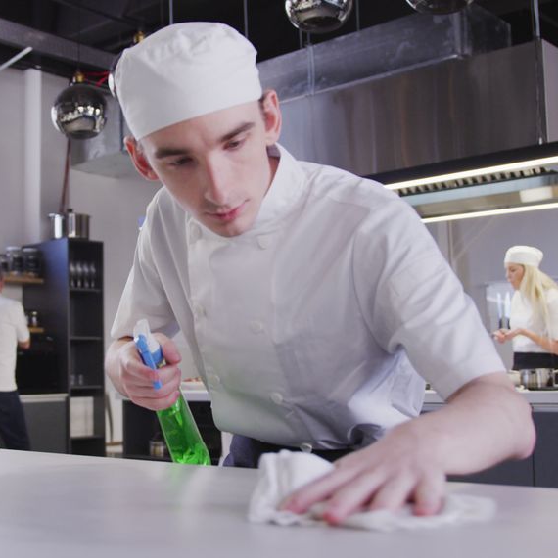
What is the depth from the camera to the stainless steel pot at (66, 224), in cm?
721.5
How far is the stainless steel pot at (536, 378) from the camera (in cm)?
366.2
